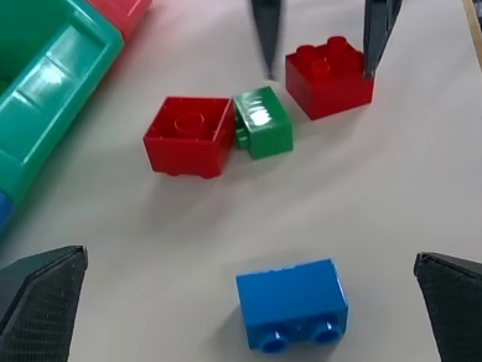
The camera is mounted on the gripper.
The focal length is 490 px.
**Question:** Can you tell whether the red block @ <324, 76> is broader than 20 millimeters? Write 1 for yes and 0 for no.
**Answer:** 1

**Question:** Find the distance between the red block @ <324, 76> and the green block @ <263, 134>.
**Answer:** 43 millimeters

